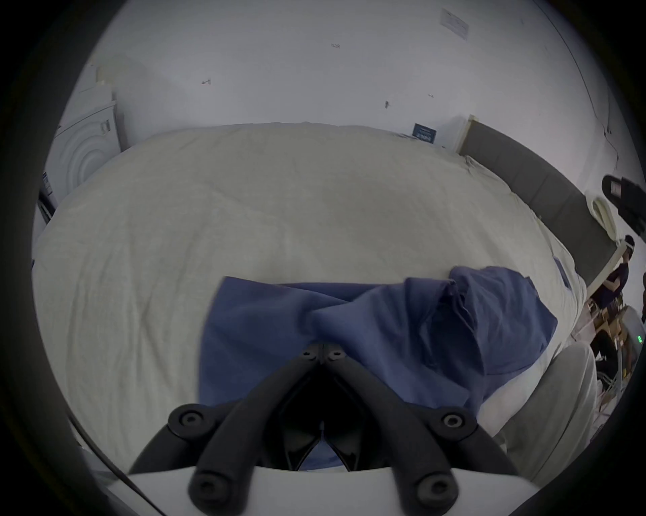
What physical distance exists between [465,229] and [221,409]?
430 mm

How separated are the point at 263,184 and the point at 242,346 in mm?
258

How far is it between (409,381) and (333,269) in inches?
5.26

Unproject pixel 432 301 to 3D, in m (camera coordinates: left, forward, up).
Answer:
(-0.095, 0.147, -0.038)

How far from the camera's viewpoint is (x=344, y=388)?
0.069 metres

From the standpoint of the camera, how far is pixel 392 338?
13.8cm

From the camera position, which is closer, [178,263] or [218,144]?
[178,263]

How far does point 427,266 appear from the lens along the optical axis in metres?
0.229

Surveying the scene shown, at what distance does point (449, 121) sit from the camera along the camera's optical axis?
2.799ft

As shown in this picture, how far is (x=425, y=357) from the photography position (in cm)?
14.1

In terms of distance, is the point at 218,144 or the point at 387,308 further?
the point at 218,144

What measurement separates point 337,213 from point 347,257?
81mm

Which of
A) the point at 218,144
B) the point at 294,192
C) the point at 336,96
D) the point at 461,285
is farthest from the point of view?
the point at 336,96

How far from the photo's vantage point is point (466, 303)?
0.489ft

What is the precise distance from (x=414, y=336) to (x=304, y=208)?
0.699ft

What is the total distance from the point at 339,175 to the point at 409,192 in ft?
0.502

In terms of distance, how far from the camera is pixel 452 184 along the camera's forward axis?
0.464 metres

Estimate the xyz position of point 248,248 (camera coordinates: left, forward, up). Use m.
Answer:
(0.085, 0.206, 0.012)

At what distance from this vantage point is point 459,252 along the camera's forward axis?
0.263 meters

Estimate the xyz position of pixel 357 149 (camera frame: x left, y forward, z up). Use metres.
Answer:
(-0.103, 0.511, 0.331)

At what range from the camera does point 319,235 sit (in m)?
0.234

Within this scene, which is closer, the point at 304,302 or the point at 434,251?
the point at 304,302

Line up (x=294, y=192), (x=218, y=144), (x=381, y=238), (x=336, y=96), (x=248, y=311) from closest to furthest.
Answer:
(x=248, y=311), (x=381, y=238), (x=294, y=192), (x=218, y=144), (x=336, y=96)
